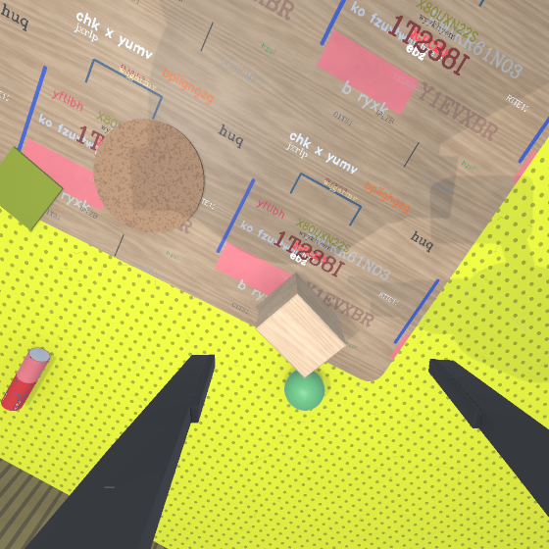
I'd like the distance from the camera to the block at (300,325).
32.6 cm.
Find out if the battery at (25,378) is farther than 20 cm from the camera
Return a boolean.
True
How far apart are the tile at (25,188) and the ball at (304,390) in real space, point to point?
31.5 cm.
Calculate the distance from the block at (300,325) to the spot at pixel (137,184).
19.1 cm.
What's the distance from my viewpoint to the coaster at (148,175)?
35.3 cm.
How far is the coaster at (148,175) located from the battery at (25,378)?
24.0 cm.
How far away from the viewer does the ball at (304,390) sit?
37.4 cm.
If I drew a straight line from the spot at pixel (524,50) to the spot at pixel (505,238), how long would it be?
15.4 cm.
